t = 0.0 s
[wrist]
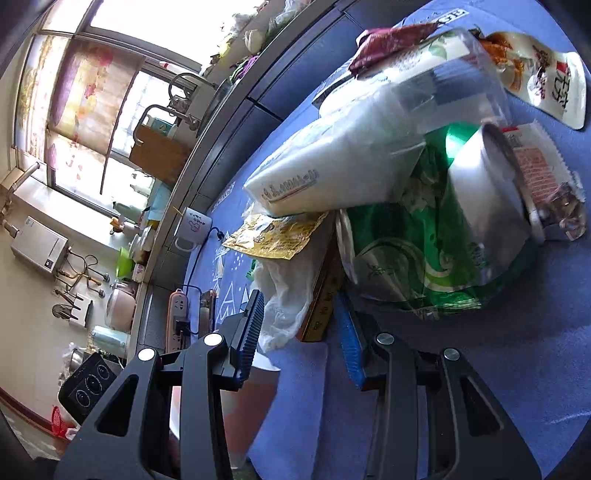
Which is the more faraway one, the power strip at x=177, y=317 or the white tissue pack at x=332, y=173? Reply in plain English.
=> It's the power strip.
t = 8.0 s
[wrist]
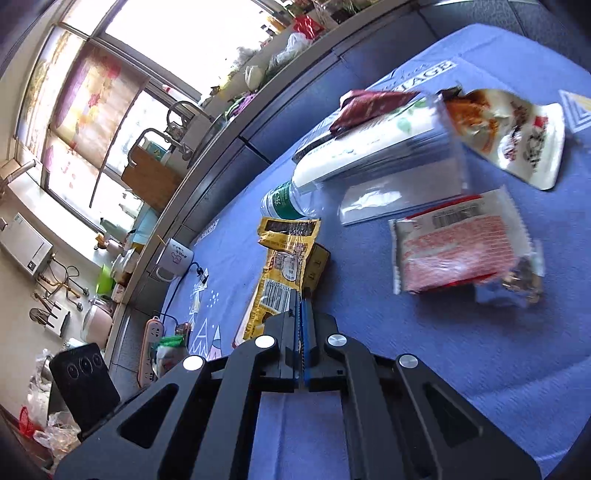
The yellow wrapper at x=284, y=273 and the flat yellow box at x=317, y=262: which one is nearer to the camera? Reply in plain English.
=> The yellow wrapper is closest.
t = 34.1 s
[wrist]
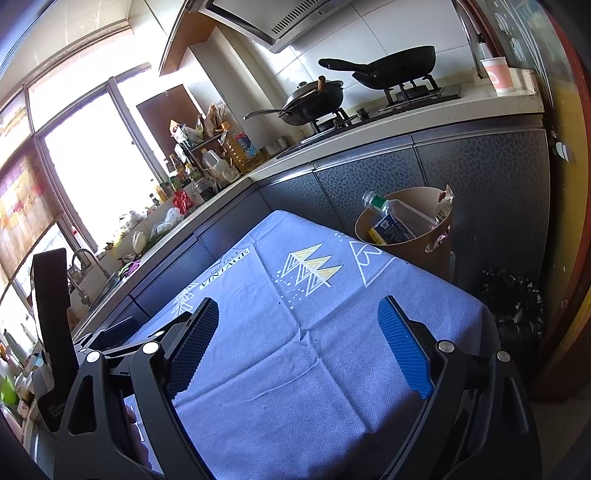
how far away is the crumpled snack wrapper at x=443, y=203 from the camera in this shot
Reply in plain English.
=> Approximately 34.9 cm.
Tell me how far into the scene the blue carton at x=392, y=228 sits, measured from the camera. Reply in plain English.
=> It's 39.9 cm away.
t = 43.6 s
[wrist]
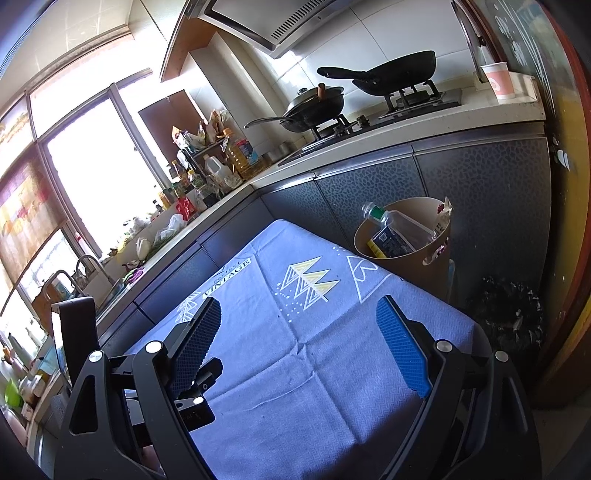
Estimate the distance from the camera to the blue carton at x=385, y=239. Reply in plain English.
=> Somewhere near 40.8 cm.
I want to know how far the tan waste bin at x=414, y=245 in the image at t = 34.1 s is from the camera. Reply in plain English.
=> 34.5 cm.
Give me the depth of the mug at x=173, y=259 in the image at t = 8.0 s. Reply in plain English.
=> About 55.6 cm from the camera.
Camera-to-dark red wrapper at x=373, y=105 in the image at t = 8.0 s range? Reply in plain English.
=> It's about 13.1 cm away.
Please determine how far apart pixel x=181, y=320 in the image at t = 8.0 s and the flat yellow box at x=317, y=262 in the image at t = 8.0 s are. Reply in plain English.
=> Close to 39.8 cm.
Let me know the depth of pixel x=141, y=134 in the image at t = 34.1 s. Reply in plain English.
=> Maybe 115.3 cm.
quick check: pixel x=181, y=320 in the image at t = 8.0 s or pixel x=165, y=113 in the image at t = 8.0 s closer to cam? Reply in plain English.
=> Pixel x=181, y=320 in the image at t = 8.0 s is nearer the lens.
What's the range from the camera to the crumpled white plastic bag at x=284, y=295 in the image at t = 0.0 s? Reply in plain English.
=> The camera is 14.8 cm from the crumpled white plastic bag at x=284, y=295 in the image at t = 0.0 s.
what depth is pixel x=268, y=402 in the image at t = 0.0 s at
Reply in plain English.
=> That's 20.8 cm.
